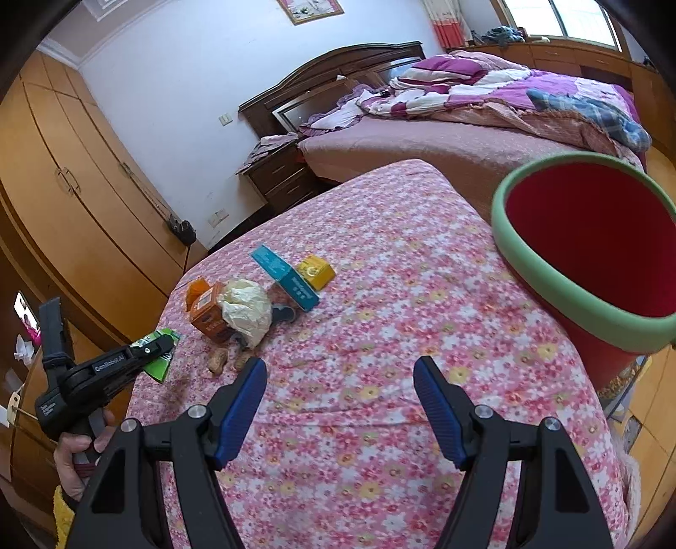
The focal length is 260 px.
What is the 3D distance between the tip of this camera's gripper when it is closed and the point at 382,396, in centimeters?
5.2

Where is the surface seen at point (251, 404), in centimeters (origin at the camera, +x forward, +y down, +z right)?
(9.4, 4.5, -3.5)

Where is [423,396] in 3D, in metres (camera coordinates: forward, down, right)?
(0.102, 0.045, 0.036)

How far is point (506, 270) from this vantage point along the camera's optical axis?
0.556ft

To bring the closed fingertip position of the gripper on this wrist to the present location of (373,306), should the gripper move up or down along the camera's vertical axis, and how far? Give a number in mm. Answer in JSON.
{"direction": "up", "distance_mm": 25}

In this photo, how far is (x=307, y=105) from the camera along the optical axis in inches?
66.57

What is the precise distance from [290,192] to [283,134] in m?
0.55

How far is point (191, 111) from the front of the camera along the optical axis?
4.584 feet

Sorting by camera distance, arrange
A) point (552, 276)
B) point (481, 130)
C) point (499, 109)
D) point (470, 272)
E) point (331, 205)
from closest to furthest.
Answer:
point (552, 276), point (470, 272), point (331, 205), point (499, 109), point (481, 130)

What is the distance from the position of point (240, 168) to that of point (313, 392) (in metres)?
2.06

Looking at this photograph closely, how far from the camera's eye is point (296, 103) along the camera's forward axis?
1659mm

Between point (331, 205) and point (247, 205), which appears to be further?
point (247, 205)

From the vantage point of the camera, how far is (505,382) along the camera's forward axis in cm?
12.6

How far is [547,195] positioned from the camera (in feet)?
0.72

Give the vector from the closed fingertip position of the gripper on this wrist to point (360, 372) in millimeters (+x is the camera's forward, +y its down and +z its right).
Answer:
(51, 20, 14)

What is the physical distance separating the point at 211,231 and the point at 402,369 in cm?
218.3

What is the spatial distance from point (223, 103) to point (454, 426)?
2.29 meters

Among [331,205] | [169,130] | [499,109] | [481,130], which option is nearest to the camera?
[331,205]

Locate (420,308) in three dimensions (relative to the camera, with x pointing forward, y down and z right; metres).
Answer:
(0.192, 0.012, 0.062)

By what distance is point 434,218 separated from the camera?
0.26 metres

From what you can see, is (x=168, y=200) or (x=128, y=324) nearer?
(x=128, y=324)

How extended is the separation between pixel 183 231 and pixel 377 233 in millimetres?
1666

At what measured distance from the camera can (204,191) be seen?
5.816 feet

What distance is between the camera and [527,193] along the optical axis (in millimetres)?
219

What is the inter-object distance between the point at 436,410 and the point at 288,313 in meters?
0.18

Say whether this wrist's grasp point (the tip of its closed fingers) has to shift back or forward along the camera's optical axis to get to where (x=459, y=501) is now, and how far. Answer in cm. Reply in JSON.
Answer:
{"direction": "back", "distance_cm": 8.6}

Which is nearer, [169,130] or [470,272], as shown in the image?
[470,272]
